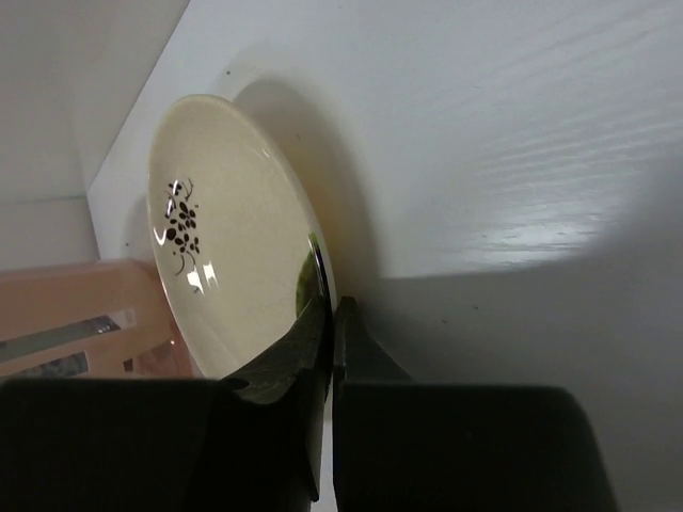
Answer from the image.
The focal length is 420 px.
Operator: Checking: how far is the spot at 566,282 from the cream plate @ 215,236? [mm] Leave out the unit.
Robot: 173
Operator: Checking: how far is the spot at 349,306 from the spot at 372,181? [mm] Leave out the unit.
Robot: 39
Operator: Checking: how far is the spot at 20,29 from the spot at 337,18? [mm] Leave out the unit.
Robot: 192
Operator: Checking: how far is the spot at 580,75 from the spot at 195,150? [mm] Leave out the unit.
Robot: 163
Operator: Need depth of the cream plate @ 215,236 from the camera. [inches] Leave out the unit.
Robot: 8.5
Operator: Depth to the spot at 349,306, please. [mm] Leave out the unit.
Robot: 129
